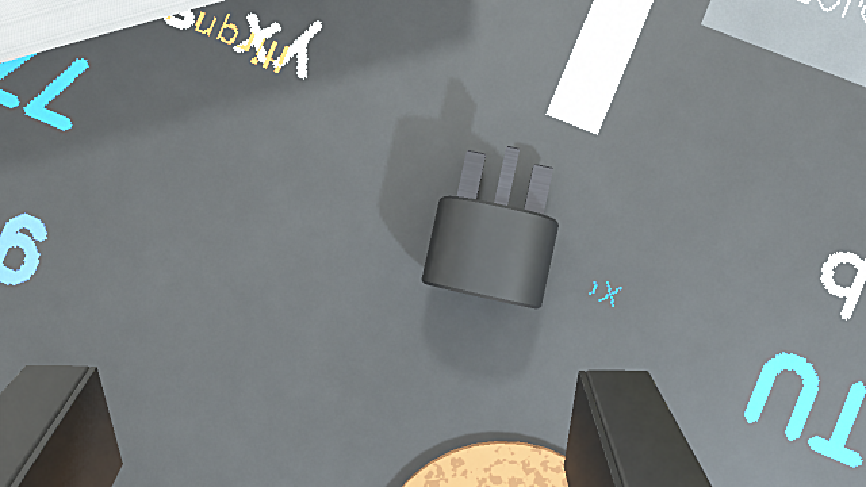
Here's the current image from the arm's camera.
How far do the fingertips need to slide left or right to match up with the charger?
Right: 0.031 m

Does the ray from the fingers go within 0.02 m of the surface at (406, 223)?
No

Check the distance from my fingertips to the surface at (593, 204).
0.151 m

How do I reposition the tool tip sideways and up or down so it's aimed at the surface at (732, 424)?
Right: 0.110 m and down: 0.089 m

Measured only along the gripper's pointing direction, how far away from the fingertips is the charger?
0.098 m

